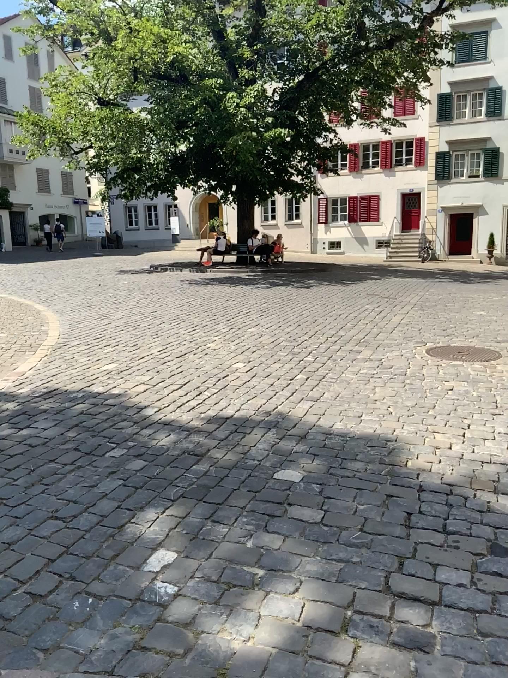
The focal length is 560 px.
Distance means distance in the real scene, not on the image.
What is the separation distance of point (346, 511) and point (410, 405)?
1.78m

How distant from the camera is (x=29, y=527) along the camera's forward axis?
2834 mm

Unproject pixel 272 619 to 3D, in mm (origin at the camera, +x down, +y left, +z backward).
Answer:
(1070, -66, -2137)

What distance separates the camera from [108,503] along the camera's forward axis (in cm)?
306

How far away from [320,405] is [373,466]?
1144mm

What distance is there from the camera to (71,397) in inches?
193

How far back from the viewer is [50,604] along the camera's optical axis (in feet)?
7.46

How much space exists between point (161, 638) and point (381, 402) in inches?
115

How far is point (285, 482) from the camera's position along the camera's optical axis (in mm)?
3275

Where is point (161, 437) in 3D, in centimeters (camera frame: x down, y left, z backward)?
(71, 66, -400)

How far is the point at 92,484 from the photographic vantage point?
10.7 feet

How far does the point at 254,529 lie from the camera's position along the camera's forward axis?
2770 millimetres

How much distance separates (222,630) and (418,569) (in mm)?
893

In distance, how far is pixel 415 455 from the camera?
11.8 ft

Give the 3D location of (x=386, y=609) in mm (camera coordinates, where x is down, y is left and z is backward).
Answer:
(1054, -509, -2188)

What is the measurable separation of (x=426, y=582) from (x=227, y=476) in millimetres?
1358

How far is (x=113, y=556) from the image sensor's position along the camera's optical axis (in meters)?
2.58
